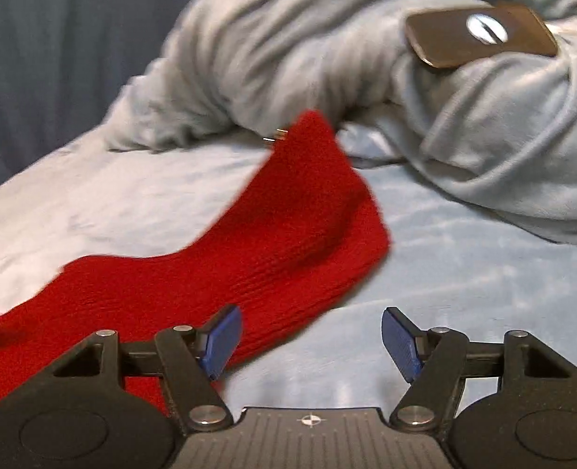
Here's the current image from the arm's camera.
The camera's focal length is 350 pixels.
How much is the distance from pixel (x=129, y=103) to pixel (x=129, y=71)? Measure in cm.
44.7 centimetres.
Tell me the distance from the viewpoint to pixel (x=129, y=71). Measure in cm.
100.7 centimetres.
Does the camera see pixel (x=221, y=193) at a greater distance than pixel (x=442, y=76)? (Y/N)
Y.
